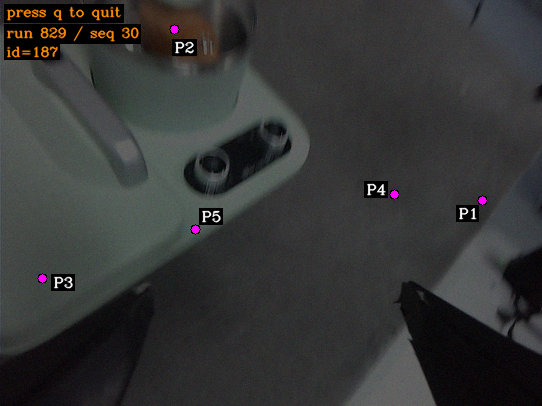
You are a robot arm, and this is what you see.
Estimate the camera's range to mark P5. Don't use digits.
thirty-five centimetres
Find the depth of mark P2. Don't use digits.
thirty-five centimetres
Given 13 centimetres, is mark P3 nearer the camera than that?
no
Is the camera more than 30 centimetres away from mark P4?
yes
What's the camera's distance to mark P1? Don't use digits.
fifty-six centimetres
